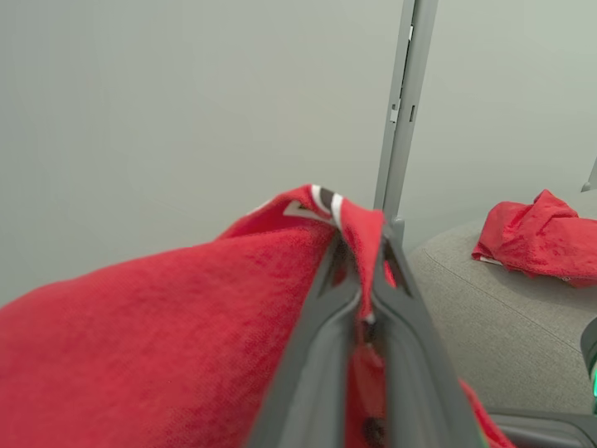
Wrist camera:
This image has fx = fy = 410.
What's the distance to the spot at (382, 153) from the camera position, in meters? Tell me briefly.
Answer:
The spot at (382, 153) sits 0.822m from the camera.
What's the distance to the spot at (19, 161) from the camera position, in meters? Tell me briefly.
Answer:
The spot at (19, 161) sits 0.530m from the camera.
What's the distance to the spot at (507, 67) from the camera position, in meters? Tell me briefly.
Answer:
The spot at (507, 67) sits 0.896m from the camera.
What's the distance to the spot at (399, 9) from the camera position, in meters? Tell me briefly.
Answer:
The spot at (399, 9) sits 0.702m from the camera.
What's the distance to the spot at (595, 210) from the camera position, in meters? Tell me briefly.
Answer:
The spot at (595, 210) sits 0.700m from the camera.
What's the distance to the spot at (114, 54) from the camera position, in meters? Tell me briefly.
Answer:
The spot at (114, 54) sits 0.527m from the camera.
